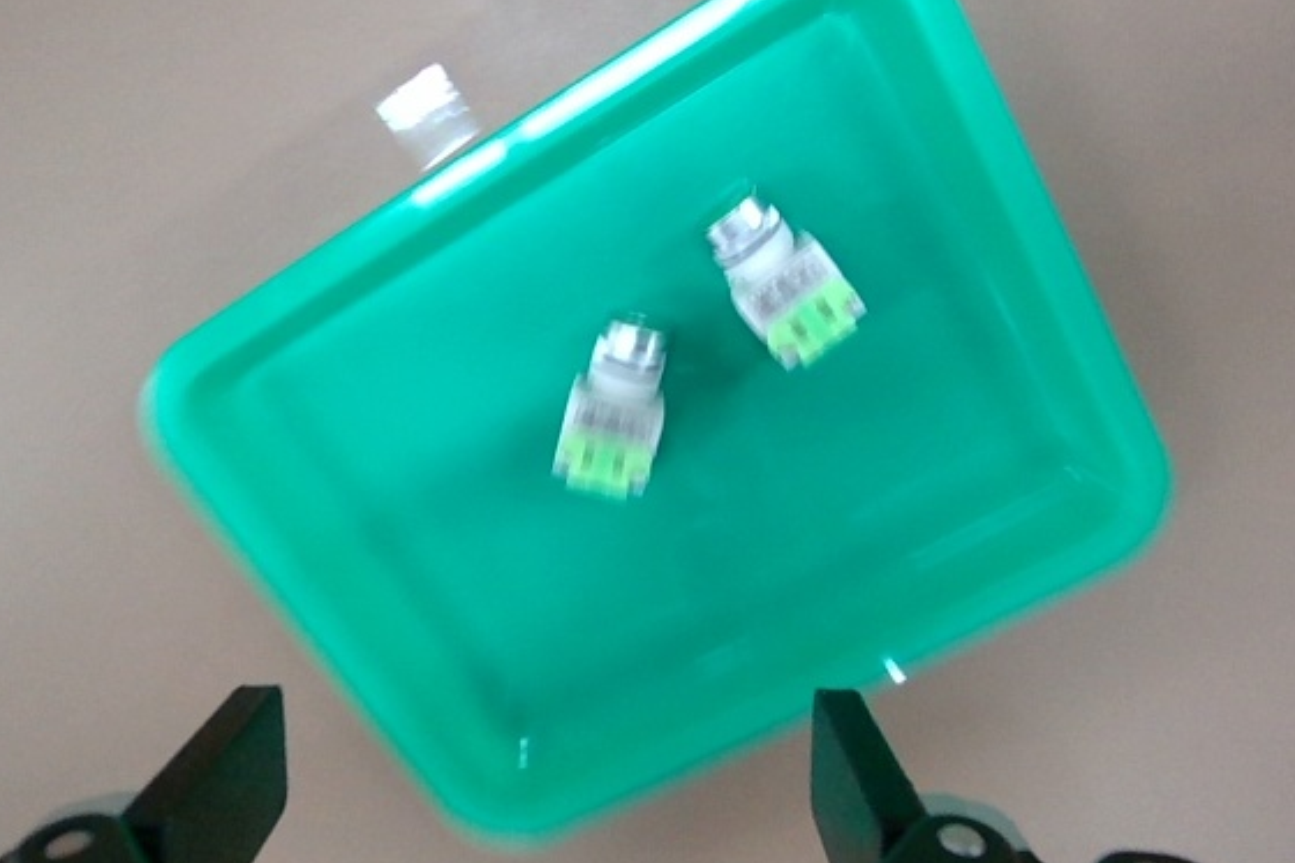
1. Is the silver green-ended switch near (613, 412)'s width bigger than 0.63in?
yes
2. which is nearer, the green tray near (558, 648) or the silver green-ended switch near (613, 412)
the silver green-ended switch
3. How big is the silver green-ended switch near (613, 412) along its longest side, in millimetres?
67mm
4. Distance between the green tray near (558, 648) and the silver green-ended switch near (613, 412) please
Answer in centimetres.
12.5cm
